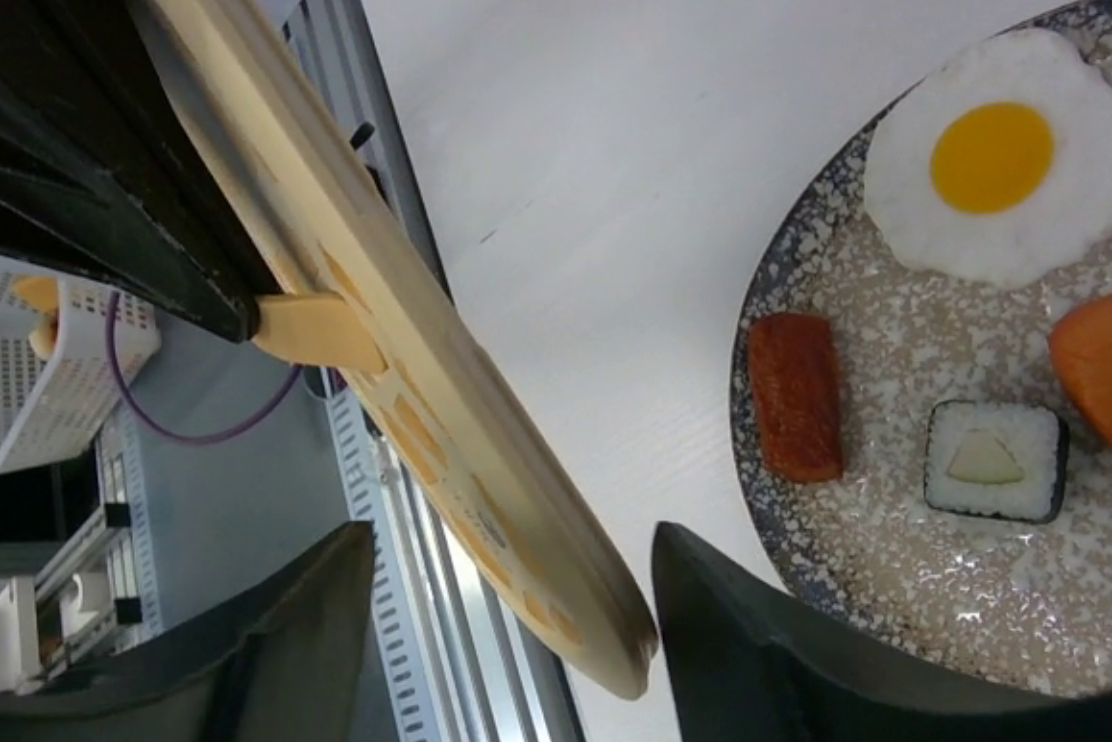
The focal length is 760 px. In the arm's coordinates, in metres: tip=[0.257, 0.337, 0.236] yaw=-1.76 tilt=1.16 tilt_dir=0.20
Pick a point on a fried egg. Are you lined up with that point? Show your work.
Fried egg: pixel (997, 160)
Spot straight below the gripper: (856, 537)
Offset right in the picture ≈ 0.066 m
Offset up in the picture ≈ 0.136 m
Picture right, in the arm's axes = (cos(yaw), sin(yaw)) = (cos(-1.76), sin(-1.76)) = (-0.188, -0.982)
Picture up, in the arm's axes = (-sin(yaw), cos(yaw)) = (0.982, -0.188)
Move = offset right × picture right + offset up × picture up = 0.066 × (-0.188, -0.982) + 0.136 × (0.982, -0.188) = (0.121, -0.090) m
Goal = tip + move = (0.257, 0.337) + (0.121, -0.090) = (0.378, 0.247) m
Length of the move = √(0.121² + (-0.090)²) = 0.151 m
Lined up (within 0.02 m)? 0.151 ≥ 0.02, so no
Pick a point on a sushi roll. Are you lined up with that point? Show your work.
Sushi roll: pixel (997, 456)
Spot straight below the gripper: (856, 537)
Offset right in the picture ≈ 0.057 m
Offset up in the picture ≈ 0.027 m
Picture right, in the arm's axes = (cos(yaw), sin(yaw)) = (cos(-1.76), sin(-1.76)) = (-0.188, -0.982)
Picture up, in the arm's axes = (-sin(yaw), cos(yaw)) = (0.982, -0.188)
Move = offset right × picture right + offset up × picture up = 0.057 × (-0.188, -0.982) + 0.027 × (0.982, -0.188) = (0.016, -0.061) m
Goal = tip + move = (0.257, 0.337) + (0.016, -0.061) = (0.273, 0.276) m
Length of the move = √(0.016² + (-0.061)²) = 0.063 m
Lined up (within 0.02 m)? 0.063 ≥ 0.02, so no
